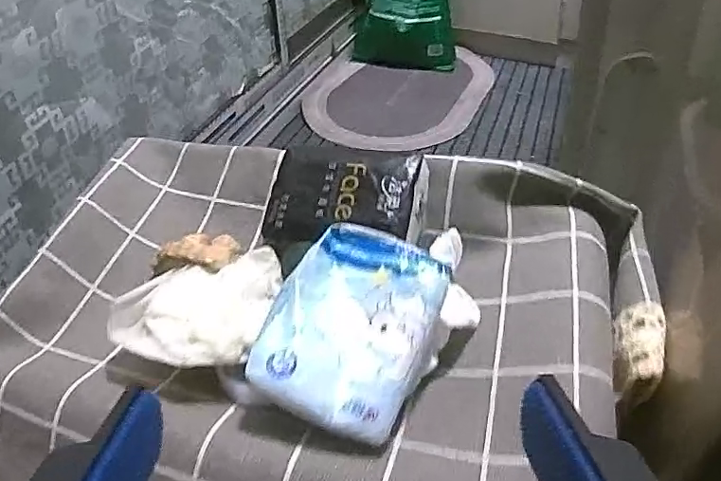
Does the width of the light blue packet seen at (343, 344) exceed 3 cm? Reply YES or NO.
YES
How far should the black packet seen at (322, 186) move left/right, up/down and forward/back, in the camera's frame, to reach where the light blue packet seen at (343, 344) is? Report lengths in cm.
0.9 cm right, 6.2 cm down, 7.6 cm back
